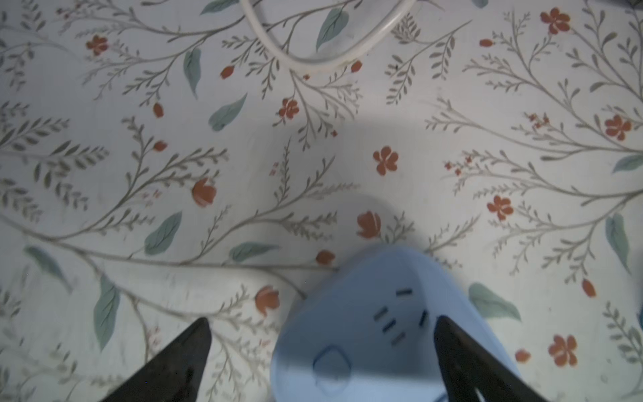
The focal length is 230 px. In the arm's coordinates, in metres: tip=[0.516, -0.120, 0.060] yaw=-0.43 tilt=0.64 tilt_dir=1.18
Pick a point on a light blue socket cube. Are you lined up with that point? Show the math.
Light blue socket cube: pixel (382, 334)
Where the gripper would land if lowered straight down: (320, 322)
Error right in the image ≈ 0.028 m
Error up in the image ≈ -0.005 m
Image right, in the arm's axes = (cos(yaw), sin(yaw)) = (cos(-0.43), sin(-0.43)) = (0.909, -0.417)
Image up, in the arm's axes = (-sin(yaw), cos(yaw)) = (0.417, 0.909)
Move = error right · image right + error up · image up = 0.028 · (0.909, -0.417) + (-0.005) · (0.417, 0.909) = (0.023, -0.016) m
Target = tip + move = (0.516, -0.120) + (0.023, -0.016) = (0.539, -0.136) m
Distance to move = √(0.023² + (-0.016)²) = 0.028 m
Lined up (within 0.02 m)? 0.028 ≥ 0.02, so no
